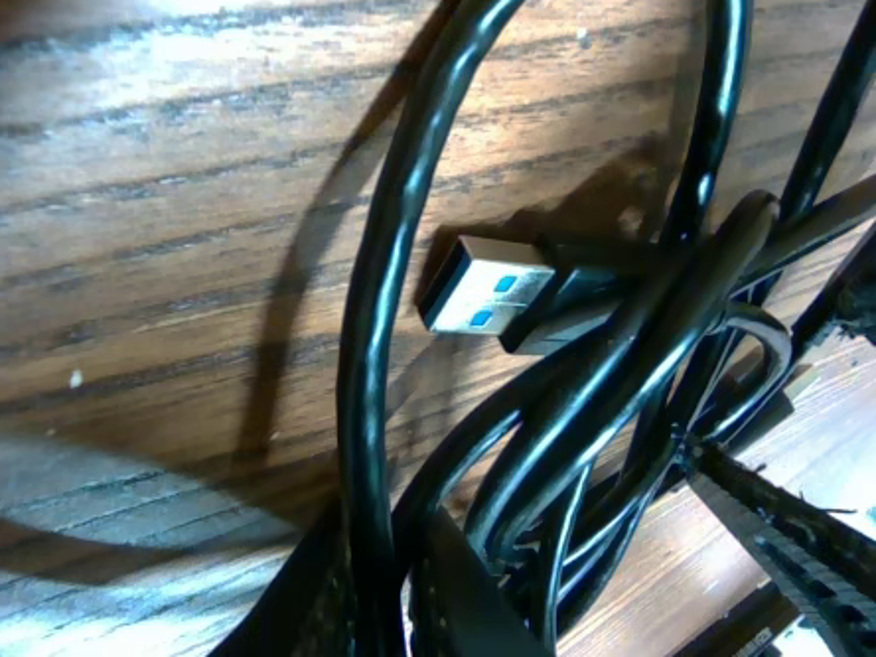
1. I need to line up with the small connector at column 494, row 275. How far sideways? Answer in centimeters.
Roughly 1.3 cm right.
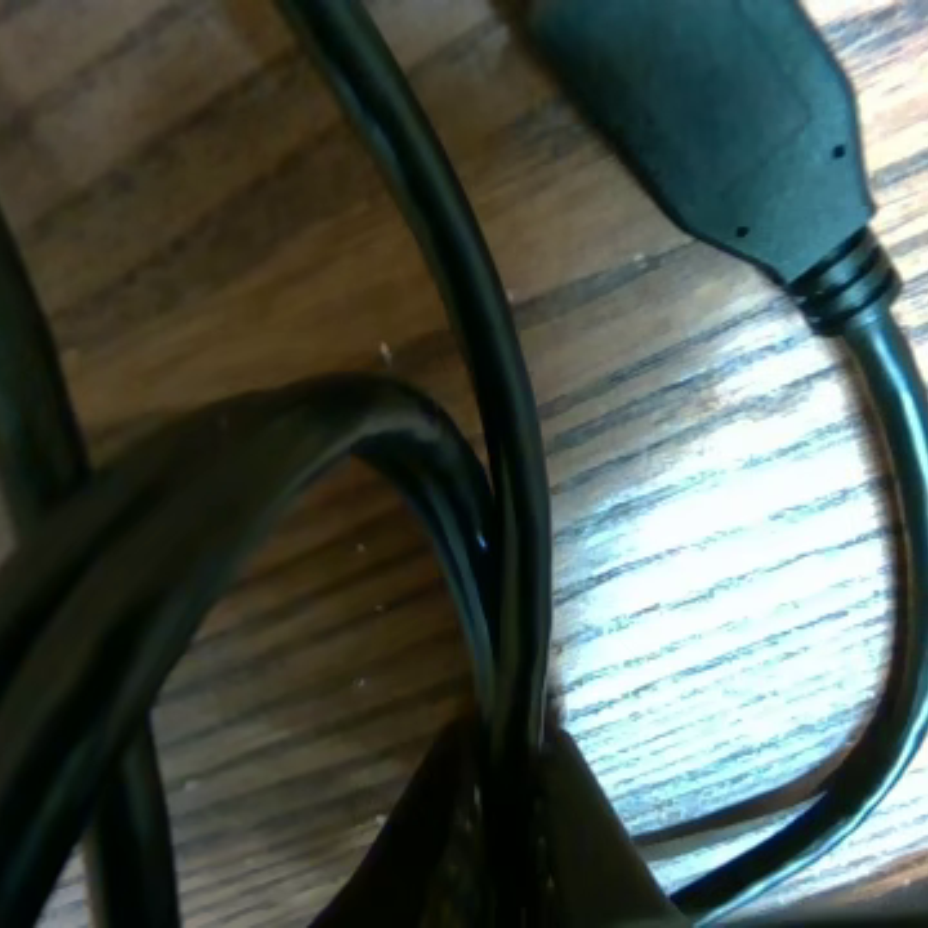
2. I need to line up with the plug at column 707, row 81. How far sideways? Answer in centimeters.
Roughly 1.6 cm right.
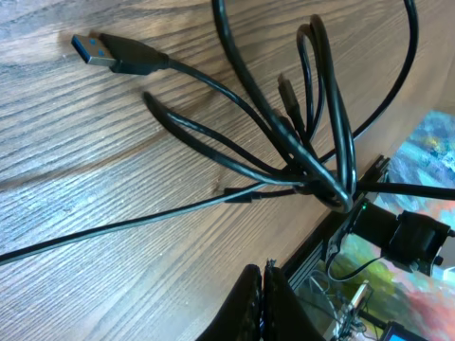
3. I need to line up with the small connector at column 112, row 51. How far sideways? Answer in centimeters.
Roughly 6.7 cm left.
